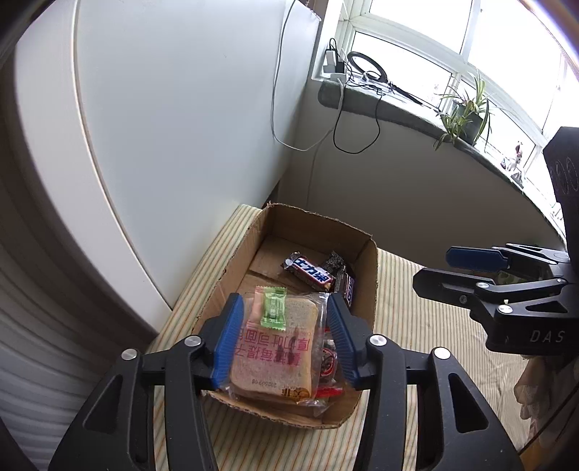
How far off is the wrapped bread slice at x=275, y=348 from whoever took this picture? 19.2 centimeters
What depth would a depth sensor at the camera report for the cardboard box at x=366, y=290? 27.0 centimeters
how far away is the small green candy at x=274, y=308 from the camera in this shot 21.2 centimeters
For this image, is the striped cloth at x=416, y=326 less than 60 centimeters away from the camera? yes
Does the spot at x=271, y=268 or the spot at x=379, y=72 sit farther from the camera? the spot at x=379, y=72
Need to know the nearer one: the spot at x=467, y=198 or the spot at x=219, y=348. the spot at x=219, y=348
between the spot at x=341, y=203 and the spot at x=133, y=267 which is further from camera the spot at x=341, y=203
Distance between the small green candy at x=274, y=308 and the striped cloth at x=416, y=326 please 23.8 centimeters
